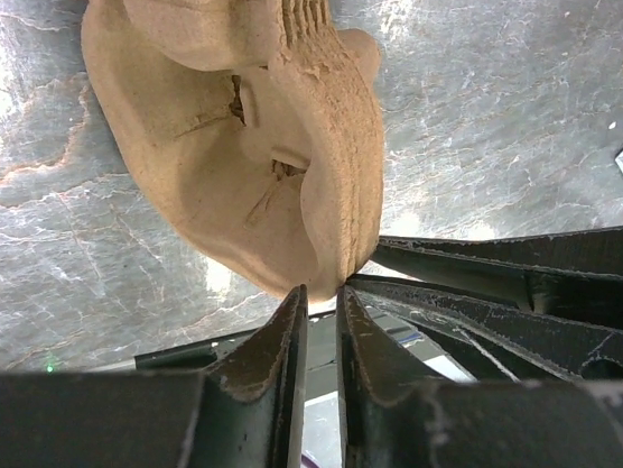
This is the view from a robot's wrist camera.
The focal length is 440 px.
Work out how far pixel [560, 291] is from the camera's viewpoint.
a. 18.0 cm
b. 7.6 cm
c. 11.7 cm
c.
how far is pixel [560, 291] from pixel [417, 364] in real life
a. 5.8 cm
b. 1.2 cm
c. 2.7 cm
a.
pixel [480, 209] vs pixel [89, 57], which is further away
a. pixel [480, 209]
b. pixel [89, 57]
a.
